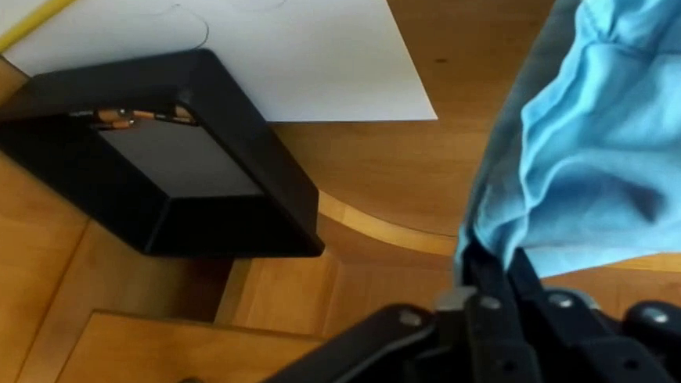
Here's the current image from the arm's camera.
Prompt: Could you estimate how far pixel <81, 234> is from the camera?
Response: Roughly 0.443 m from the viewpoint.

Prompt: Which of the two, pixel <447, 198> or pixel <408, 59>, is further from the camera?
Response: My answer is pixel <447, 198>.

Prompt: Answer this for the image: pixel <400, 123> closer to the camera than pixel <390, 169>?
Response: yes

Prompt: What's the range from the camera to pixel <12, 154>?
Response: Roughly 0.379 m from the viewpoint.

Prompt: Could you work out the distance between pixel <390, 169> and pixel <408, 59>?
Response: Roughly 0.125 m in a straight line.

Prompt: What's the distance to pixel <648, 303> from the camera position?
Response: I'd estimate 0.119 m.

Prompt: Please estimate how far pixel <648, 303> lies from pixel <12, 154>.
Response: Close to 0.378 m.

